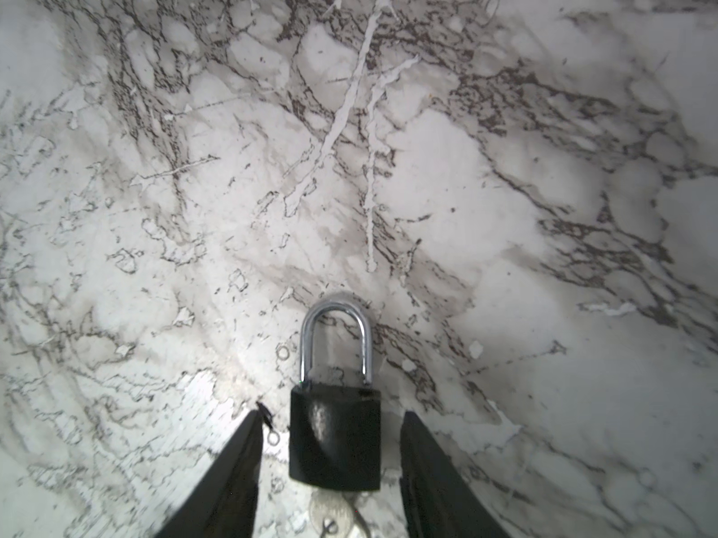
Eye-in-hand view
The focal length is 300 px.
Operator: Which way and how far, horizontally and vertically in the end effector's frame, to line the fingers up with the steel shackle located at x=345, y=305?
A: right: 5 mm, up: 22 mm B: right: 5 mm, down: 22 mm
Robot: A
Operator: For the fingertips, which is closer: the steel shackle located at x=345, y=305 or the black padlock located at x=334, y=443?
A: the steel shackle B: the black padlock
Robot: B
